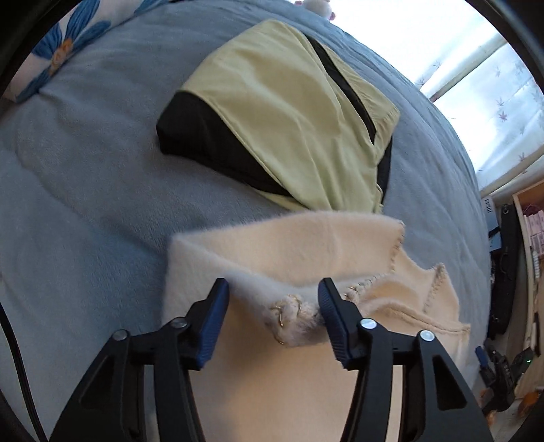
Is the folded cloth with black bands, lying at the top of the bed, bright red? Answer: No, the folded cloth with black bands is pale yellow-green.
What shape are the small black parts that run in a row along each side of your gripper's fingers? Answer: They are small and rounded, like little knobs.
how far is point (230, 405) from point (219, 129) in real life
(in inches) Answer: 9.2 inches
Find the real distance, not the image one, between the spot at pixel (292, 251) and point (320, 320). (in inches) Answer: 2.8 inches
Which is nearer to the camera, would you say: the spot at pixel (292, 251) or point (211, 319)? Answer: point (211, 319)
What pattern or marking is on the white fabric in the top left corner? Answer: Blue and orange printed shapes
